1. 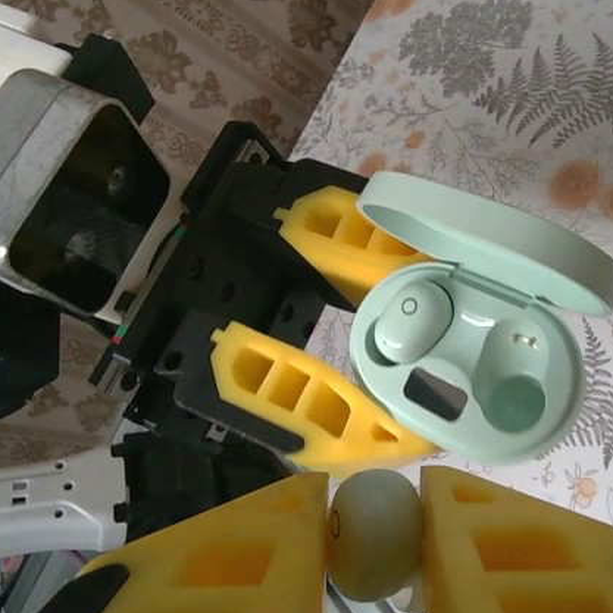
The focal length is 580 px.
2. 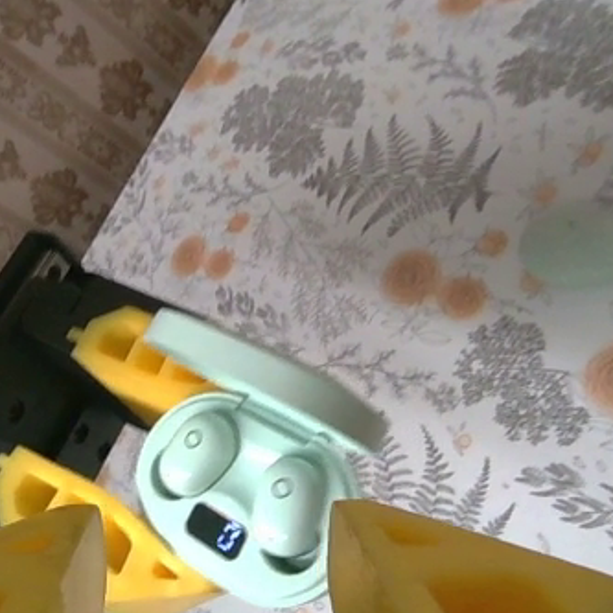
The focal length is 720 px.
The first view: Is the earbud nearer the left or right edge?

right

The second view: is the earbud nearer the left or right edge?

left

